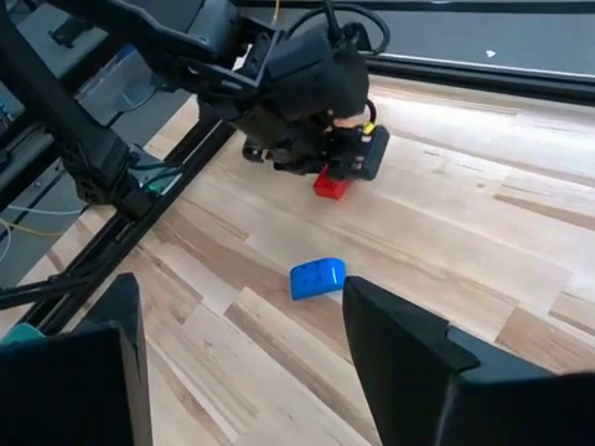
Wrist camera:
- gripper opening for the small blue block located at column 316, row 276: 3 cm
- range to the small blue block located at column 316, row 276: 43 cm
